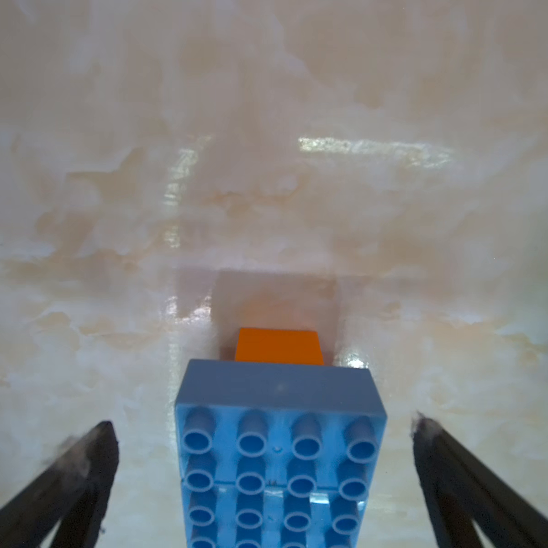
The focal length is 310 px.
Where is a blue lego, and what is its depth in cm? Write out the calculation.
Pixel: (277, 455)
Endpoints: (178, 453), (378, 453)
Span in pixels = 378 - 178 = 200 px
Real span: about 5.7 cm
Distance = focal length * real span / span in pixels = 310 * 5.7 / 200 = 8.8 cm
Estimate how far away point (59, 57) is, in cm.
9.4
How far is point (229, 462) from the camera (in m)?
0.091
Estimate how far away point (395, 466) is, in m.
0.153
